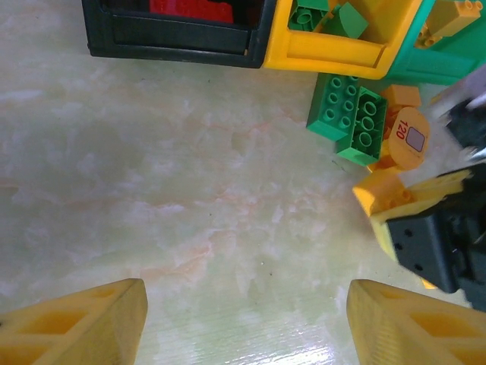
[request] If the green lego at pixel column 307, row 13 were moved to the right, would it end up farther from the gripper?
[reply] yes
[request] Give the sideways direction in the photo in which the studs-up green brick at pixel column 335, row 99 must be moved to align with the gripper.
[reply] left
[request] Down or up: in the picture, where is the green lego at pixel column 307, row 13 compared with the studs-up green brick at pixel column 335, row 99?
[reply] up
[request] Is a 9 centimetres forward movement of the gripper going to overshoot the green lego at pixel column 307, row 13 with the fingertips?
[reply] no
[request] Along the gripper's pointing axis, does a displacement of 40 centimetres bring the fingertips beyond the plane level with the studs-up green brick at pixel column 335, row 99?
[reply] yes
